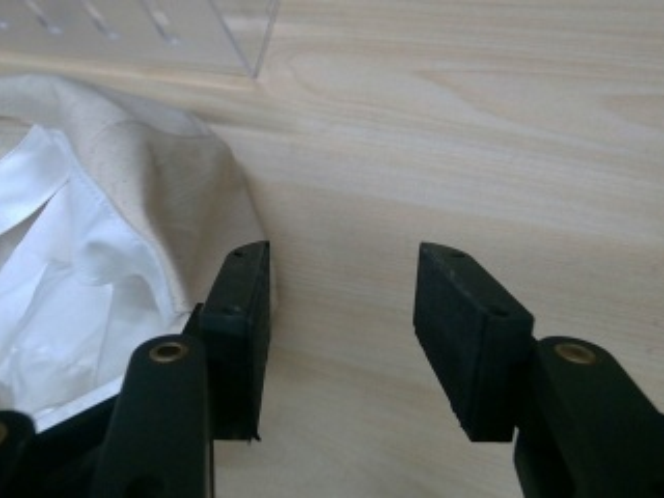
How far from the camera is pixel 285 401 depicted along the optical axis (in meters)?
0.211

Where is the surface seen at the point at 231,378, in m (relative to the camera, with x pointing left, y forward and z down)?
(0.017, 0.074, 0.021)

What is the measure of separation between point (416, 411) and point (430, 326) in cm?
12.1

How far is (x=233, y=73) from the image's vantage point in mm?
247

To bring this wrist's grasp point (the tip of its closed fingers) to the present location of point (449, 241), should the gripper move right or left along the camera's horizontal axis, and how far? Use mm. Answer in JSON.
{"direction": "right", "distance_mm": 53}

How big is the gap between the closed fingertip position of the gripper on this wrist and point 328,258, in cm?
10.9

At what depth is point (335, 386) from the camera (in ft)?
0.687

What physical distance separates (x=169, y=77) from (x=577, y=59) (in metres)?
0.215

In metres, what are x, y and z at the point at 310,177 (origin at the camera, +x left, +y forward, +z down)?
(0.012, 0.231, -0.037)

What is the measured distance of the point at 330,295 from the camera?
0.715 feet

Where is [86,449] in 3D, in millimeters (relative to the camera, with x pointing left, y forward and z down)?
(35, 61, 28)

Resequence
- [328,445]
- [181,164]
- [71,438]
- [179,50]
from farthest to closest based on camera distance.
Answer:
1. [179,50]
2. [328,445]
3. [181,164]
4. [71,438]

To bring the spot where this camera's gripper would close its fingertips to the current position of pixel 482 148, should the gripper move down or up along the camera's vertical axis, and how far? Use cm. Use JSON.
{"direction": "up", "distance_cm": 5.5}

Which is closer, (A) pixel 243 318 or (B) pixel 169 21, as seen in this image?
(A) pixel 243 318

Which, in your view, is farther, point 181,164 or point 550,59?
point 550,59

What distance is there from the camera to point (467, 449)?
7.70 inches

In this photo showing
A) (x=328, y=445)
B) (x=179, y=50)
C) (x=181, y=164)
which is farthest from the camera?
(x=179, y=50)

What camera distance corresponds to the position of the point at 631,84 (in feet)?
0.706

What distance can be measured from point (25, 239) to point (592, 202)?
10.73 inches

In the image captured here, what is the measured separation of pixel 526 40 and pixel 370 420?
0.197 meters

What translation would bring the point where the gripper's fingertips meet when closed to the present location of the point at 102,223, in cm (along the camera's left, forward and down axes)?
(7.1, 2.0, -1.4)

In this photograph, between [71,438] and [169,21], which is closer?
[71,438]

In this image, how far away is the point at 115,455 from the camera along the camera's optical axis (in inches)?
1.94

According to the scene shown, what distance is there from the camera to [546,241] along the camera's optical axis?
0.682 feet

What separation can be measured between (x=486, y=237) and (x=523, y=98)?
7.1cm

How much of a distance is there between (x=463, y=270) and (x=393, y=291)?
126mm

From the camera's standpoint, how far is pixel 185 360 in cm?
6.7
